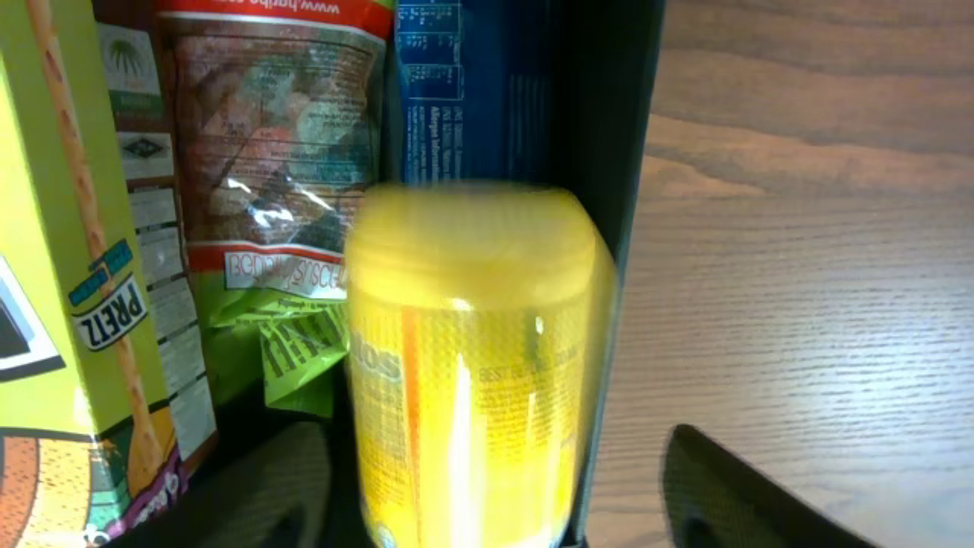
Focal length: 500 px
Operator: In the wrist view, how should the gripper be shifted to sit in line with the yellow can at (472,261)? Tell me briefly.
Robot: 0.2cm to the left and 3.2cm up should do it.
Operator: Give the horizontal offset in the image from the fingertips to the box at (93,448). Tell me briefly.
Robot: 8.2cm to the left, more or less.
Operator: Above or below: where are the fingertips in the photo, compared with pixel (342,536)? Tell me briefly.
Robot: The fingertips appear above pixel (342,536) in the photo.
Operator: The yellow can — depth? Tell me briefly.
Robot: Its depth is about 9.6cm.
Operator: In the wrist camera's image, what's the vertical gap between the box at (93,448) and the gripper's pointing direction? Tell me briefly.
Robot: Should be 0.5cm down.
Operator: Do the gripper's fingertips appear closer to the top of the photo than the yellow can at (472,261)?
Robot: No.
